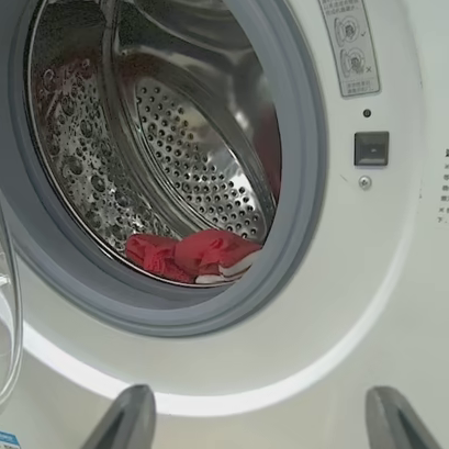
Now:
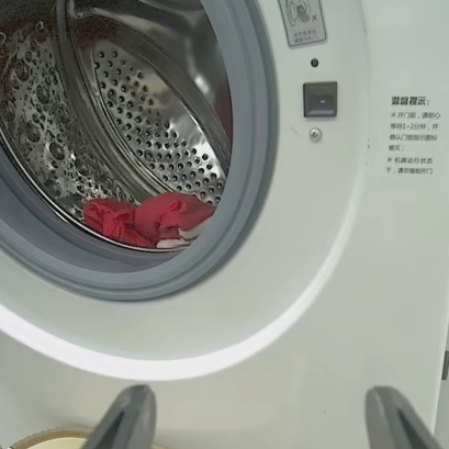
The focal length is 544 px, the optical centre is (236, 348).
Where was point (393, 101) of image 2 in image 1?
[447, 153]
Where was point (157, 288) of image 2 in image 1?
[199, 325]
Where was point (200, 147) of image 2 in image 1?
[237, 180]
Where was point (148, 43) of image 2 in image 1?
[190, 79]
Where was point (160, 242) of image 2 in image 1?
[199, 277]
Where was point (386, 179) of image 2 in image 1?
[437, 228]
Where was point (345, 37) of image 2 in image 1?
[399, 89]
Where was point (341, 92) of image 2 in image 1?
[393, 142]
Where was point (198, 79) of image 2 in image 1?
[238, 115]
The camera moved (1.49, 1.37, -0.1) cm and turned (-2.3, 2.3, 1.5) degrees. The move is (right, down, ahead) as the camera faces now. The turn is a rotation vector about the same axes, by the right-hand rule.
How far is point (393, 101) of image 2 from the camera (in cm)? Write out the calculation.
Same point in image 1: (447, 153)
Lens distortion: small
With the camera's turn undone = (447, 153) rotated by (2.3, -2.3, -1.5) degrees = (420, 126)
Parallax in x = 420 − 393 = 27 px
Pixels from centre = 420 − 236 = 184 px
Depth = (focal length × move right − pixels from centre × move ahead) ÷ parallax = (544 × 1.49 − 184 × (-0.1)) ÷ 27 = (810.56 − (-18.4)) ÷ 27 = 828.96 ÷ 27 = 30.7 cm
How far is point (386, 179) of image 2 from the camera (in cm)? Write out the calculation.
Same point in image 1: (437, 228)
Lens distortion: small
With the camera's turn undone = (437, 228) rotated by (2.3, -2.3, -1.5) degrees = (411, 202)
Parallax in x = 411 − 386 = 25 px
Pixels from centre = 411 − 236 = 175 px
Depth = (focal length × move right − pixels from centre × move ahead) ÷ parallax = (544 × 1.49 − 175 × (-0.1)) ÷ 25 = (810.56 − (-17.5)) ÷ 25 = 828.06 ÷ 25 = 33.1 cm
